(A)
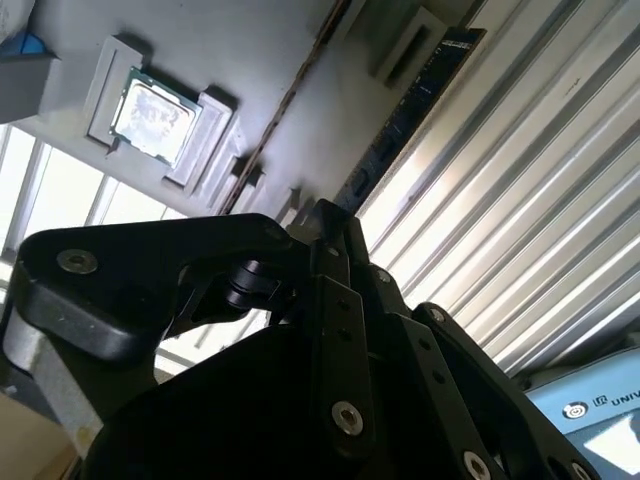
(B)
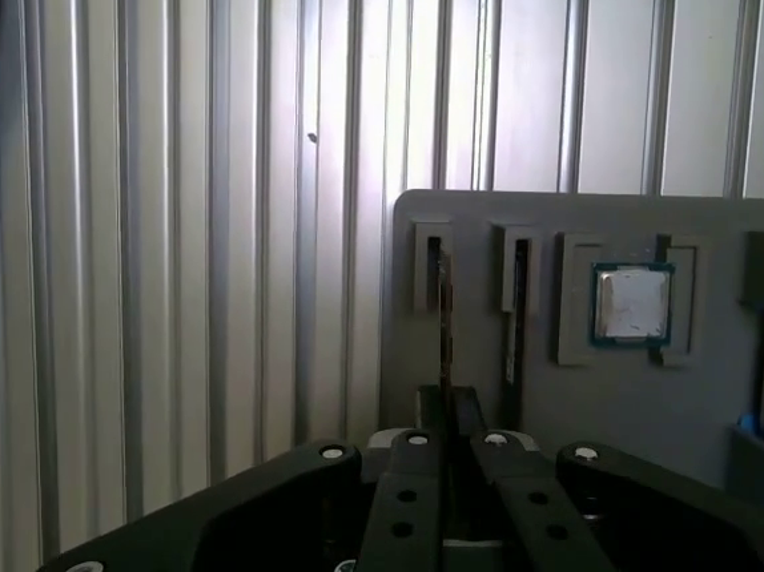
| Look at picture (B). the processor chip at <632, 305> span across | 0.035 meters |
